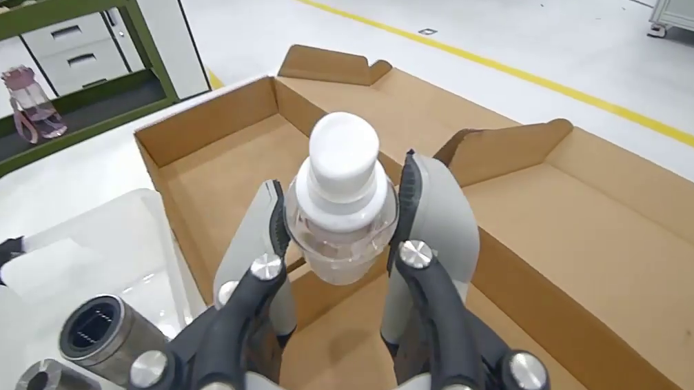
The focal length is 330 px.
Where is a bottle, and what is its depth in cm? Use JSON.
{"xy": [37, 118], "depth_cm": 95.9}
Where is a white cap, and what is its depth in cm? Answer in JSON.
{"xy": [340, 187], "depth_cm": 8.4}
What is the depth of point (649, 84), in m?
1.647
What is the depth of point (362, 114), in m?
0.443
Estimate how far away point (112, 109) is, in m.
1.040
